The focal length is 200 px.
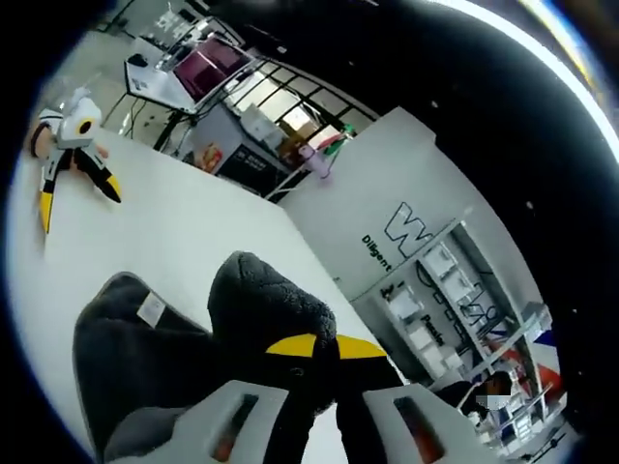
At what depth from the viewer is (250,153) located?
1.961 m

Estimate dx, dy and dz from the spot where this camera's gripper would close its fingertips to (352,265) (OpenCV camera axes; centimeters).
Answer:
(38.1, 23.9, 248.9)

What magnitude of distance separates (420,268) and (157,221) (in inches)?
100.51

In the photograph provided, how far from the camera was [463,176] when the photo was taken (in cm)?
218.3

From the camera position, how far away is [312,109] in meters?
3.668

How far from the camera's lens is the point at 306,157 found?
2.053 metres

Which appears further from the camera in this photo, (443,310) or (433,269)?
(443,310)

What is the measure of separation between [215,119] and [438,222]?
307.9cm

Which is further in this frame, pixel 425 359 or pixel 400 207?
pixel 400 207

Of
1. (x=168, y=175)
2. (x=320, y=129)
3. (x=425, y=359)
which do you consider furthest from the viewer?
(x=320, y=129)

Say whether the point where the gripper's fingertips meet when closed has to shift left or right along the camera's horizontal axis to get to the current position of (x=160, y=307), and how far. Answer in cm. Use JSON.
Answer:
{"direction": "left", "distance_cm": 22.8}

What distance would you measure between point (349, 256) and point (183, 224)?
7.812 feet

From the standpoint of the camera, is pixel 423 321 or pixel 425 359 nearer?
pixel 425 359

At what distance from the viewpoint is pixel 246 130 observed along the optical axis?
5.956 feet

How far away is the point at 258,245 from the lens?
0.587 m

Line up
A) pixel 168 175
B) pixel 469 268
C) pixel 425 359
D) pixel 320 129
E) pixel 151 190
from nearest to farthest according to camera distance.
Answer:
pixel 151 190 < pixel 168 175 < pixel 425 359 < pixel 469 268 < pixel 320 129

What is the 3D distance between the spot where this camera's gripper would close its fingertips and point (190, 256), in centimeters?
32.7

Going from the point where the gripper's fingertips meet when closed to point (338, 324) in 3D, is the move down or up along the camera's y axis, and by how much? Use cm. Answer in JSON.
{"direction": "down", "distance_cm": 22.3}

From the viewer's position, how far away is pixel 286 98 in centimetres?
394.0

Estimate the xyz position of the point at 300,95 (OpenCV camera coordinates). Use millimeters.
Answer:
(-508, -3424, 3824)

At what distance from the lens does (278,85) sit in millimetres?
4050

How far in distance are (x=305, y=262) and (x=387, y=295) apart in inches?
60.35

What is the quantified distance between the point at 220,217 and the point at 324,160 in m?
2.001

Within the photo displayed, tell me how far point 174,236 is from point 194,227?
0.073m

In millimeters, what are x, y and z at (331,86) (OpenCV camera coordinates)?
(197, -3418, 3510)

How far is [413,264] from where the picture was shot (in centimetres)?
233.8

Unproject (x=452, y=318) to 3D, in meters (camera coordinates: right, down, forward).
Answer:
(1.665, 0.974, 2.106)
